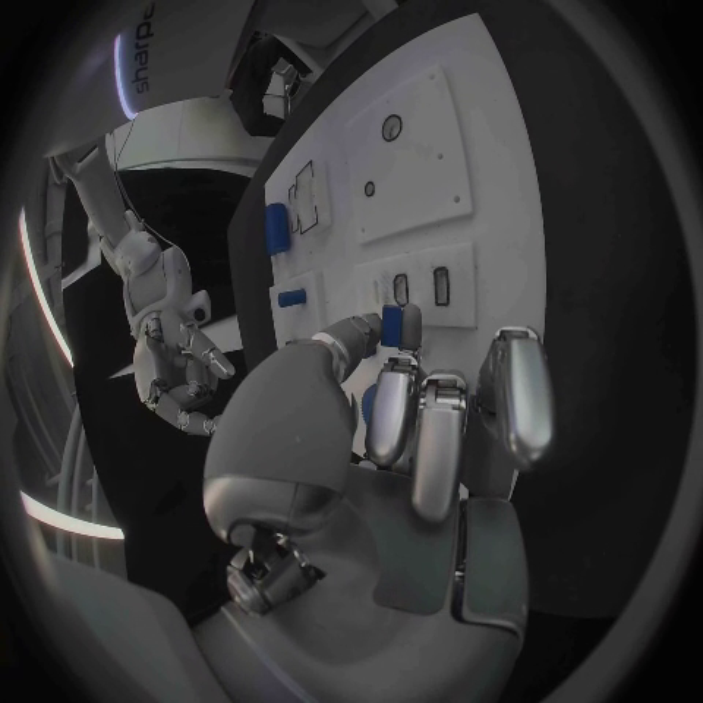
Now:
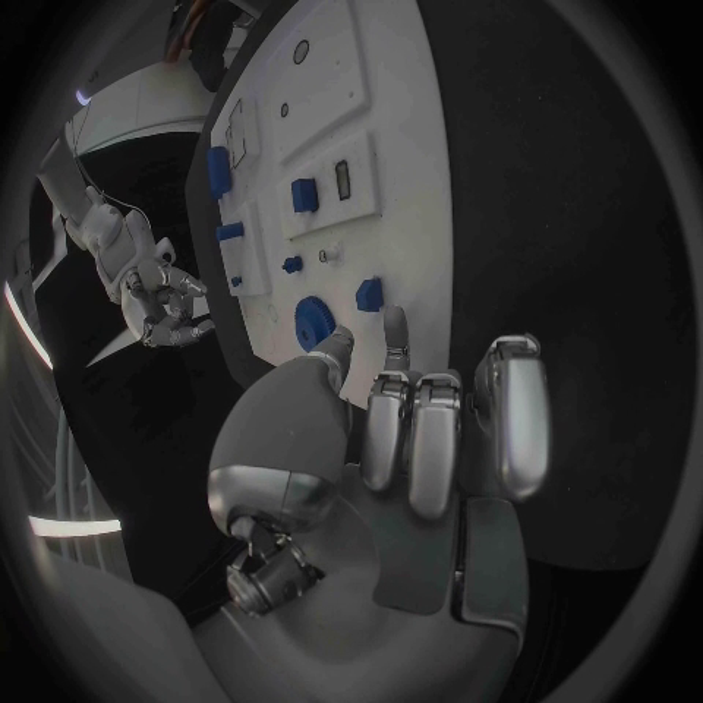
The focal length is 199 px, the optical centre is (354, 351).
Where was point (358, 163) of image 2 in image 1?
[461, 274]
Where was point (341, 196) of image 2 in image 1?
[438, 302]
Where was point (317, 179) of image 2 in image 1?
[409, 275]
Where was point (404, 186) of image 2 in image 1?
[503, 305]
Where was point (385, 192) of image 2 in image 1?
[483, 307]
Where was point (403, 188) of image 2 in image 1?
[502, 307]
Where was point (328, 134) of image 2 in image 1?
[422, 229]
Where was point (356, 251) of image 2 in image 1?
[445, 355]
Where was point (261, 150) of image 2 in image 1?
[332, 221]
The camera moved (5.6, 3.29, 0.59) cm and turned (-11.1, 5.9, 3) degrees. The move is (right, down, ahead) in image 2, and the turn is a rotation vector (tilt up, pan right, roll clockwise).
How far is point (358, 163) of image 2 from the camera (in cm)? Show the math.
Same point in image 1: (461, 274)
Lens distortion: too large to triangulate
Depth by eye ≈ 11.4 cm
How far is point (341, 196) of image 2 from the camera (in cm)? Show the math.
Same point in image 1: (438, 302)
Lens distortion: too large to triangulate
Depth by eye ≈ 13.2 cm
